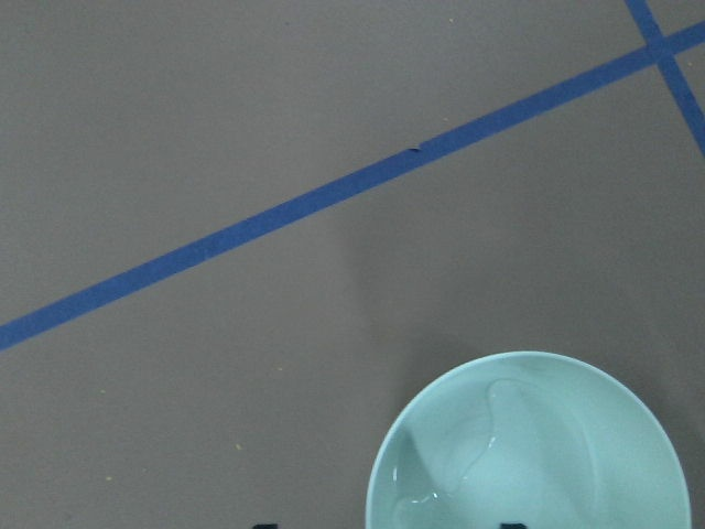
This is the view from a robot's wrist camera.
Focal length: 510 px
Q1. What's the camera depth reading for the surface at x=109, y=298?
A1. 22.9 centimetres

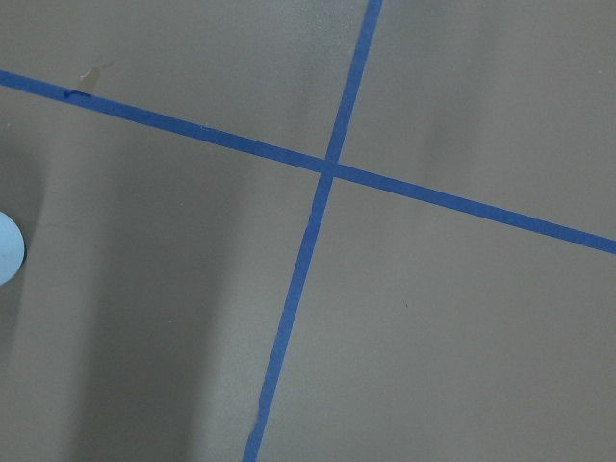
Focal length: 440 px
Q2. What's the camera depth reading for the surface at x=614, y=35?
A2. 34.0 centimetres

